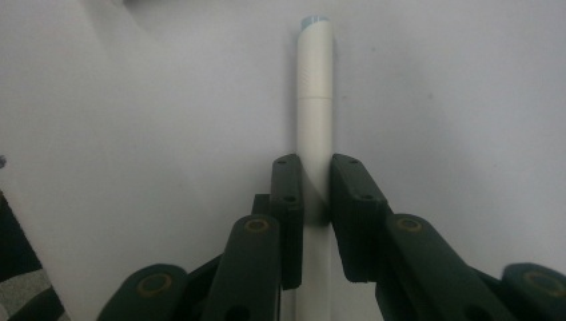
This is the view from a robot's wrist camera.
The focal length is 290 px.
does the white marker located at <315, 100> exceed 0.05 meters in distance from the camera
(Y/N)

Y

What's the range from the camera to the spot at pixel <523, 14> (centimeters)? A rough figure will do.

12 centimeters

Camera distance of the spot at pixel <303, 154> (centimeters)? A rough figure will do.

9 centimeters

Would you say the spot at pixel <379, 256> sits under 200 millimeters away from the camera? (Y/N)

Y

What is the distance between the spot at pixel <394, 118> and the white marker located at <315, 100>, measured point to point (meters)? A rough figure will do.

0.05 meters

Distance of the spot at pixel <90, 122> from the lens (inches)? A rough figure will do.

4 inches

